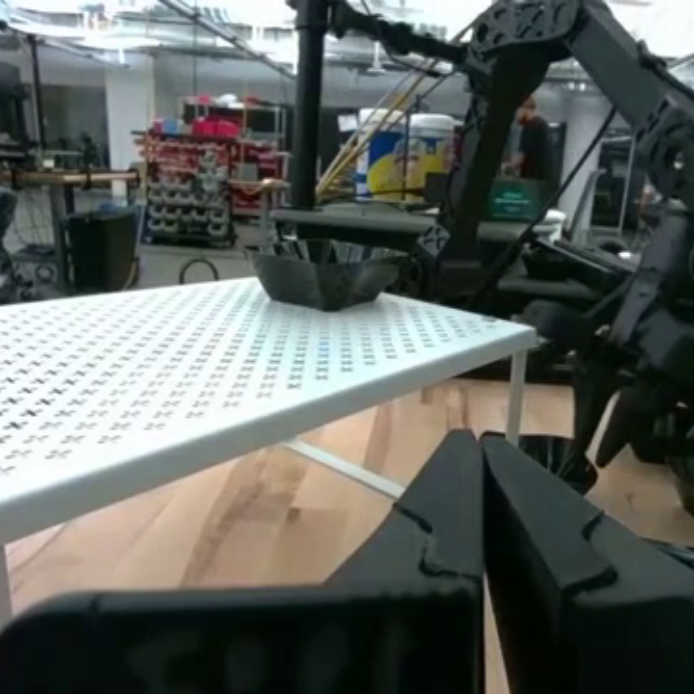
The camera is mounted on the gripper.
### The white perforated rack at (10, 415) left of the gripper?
Yes.

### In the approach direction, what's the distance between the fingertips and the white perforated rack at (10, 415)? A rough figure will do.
~10 centimetres.

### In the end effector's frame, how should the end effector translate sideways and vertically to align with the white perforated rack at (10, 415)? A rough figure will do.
16 centimetres left, 4 centimetres down.

